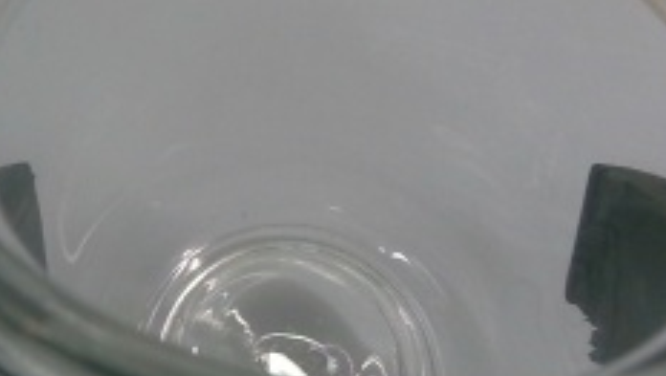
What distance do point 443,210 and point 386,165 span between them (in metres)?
0.025

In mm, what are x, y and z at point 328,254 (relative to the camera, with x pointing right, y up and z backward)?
(-2, -21, -200)

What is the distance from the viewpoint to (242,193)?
0.700ft

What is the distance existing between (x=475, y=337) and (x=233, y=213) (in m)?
0.084

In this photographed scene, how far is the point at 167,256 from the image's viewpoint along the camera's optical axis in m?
0.196

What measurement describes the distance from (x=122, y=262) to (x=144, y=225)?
15mm

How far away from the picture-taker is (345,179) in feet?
0.731

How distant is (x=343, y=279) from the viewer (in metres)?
0.194

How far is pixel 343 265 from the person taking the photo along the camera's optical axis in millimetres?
198

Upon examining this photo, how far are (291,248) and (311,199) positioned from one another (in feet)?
0.077

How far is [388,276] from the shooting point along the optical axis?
201 mm

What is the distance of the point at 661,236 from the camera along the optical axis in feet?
0.277

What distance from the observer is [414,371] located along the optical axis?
7.18 inches

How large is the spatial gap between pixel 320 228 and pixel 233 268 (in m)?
0.033

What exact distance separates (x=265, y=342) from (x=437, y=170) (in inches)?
3.53

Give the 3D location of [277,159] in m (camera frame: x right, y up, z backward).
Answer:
(-0.020, 0.010, -0.222)

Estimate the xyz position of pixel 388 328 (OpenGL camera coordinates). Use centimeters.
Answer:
(1.6, -4.1, -18.8)

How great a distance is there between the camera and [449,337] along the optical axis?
0.637ft
